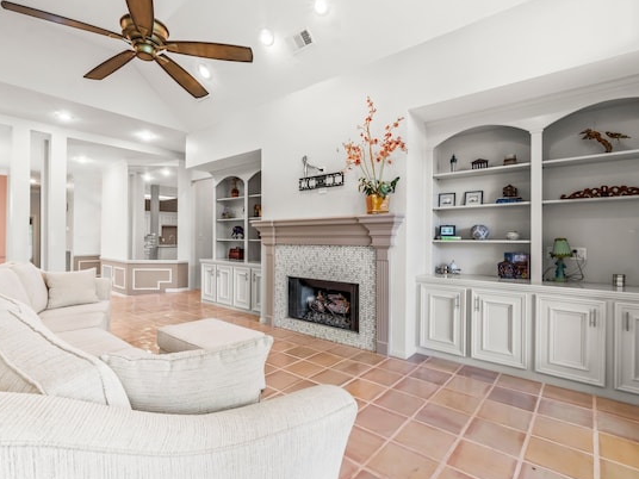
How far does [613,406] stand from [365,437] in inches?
76.4

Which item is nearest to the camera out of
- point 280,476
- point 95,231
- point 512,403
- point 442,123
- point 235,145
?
point 280,476

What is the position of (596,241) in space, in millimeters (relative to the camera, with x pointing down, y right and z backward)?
(17, 2514, -3162)

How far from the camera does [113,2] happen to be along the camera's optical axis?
147 inches

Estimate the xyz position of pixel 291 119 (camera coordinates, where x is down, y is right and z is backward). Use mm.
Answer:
(-1508, -358, -4311)

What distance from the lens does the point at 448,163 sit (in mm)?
3936

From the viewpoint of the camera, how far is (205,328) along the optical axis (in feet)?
8.99

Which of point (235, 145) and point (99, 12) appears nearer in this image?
point (99, 12)

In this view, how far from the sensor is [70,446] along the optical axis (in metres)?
0.53

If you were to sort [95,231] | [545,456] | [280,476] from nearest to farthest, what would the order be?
1. [280,476]
2. [545,456]
3. [95,231]

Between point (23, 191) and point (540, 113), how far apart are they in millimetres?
6643

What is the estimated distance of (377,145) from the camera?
3576 millimetres

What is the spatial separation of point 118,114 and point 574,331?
19.9 feet

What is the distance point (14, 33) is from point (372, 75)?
418 cm

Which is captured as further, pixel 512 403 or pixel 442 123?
pixel 442 123

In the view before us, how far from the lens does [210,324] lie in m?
2.83

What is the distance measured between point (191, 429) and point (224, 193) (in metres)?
6.13

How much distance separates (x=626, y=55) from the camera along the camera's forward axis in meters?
2.44

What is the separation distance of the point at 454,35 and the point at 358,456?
11.1 feet

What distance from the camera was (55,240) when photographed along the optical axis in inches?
212

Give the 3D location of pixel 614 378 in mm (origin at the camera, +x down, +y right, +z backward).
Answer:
(1059, 2244, -2644)

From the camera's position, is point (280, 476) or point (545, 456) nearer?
point (280, 476)

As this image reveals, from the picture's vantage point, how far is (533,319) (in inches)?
117
